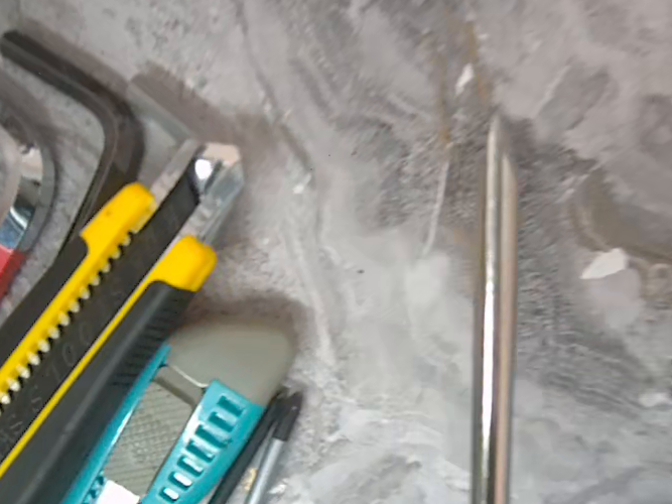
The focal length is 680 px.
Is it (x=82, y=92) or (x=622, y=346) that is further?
(x=82, y=92)

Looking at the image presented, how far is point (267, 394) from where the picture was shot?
0.191 meters

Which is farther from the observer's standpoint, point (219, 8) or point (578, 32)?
point (219, 8)

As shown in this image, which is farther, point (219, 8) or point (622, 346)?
point (219, 8)

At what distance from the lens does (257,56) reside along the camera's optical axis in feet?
0.669

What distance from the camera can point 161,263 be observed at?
184mm

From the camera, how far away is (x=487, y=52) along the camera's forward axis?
190 millimetres

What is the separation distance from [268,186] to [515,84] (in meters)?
0.074

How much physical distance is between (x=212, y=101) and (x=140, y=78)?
0.021 meters

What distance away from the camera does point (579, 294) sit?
182mm

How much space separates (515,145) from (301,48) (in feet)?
0.212

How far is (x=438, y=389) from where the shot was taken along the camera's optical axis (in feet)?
0.623

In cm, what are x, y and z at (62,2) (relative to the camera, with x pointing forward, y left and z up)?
(21.7, 7.3, 6.4)

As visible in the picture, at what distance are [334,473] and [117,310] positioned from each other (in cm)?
7.2

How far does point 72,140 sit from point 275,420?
95 mm

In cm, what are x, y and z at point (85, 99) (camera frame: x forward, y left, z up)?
(20.7, 6.6, 3.7)

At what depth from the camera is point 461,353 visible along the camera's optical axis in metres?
0.189

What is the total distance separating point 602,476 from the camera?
0.585 ft

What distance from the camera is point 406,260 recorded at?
0.193m

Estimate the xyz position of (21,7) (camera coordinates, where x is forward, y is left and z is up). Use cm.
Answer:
(21.9, 8.5, 6.2)

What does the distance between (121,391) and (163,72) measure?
3.32 inches
